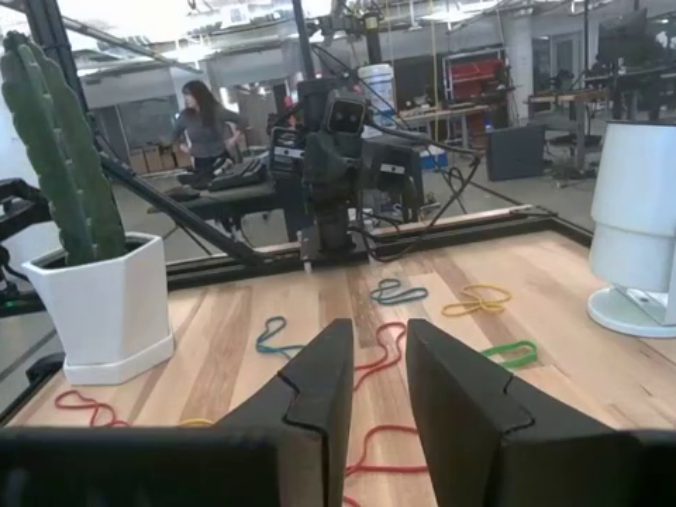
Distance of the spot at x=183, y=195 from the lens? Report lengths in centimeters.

131.6 cm

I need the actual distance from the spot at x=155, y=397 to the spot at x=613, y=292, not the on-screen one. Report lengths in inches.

19.9 in

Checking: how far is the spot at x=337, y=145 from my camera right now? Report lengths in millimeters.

586 mm

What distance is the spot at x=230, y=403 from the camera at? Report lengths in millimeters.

433 mm

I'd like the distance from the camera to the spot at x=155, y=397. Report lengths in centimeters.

46.3 cm

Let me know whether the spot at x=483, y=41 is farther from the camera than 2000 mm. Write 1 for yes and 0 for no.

1

